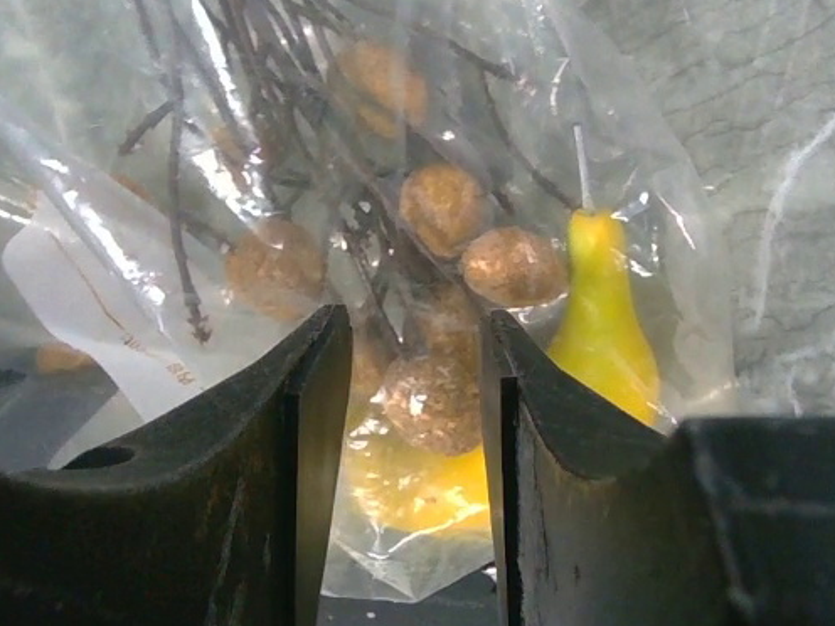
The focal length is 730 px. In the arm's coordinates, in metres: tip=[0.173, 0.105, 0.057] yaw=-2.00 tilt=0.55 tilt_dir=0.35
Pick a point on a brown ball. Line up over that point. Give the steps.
Brown ball: at (440, 196)
Going straight down, the gripper lands at: (449, 279)
Error right in the image ≈ -0.006 m
Error up in the image ≈ 0.016 m
Image right, in the arm's axes = (cos(yaw), sin(yaw)) = (cos(-2.00), sin(-2.00)) = (-0.416, -0.909)
Image up, in the arm's axes = (-sin(yaw), cos(yaw)) = (0.909, -0.416)
Move = error right × image right + error up × image up = -0.006 × (-0.416, -0.909) + 0.016 × (0.909, -0.416) = (0.017, -0.001) m
Goal = tip + move = (0.173, 0.105) + (0.017, -0.001) = (0.190, 0.104) m
Distance to move = √(0.017² + (-0.001)²) = 0.017 m
Lined up already (within 0.02 m)? 0.017 < 0.02, so yes
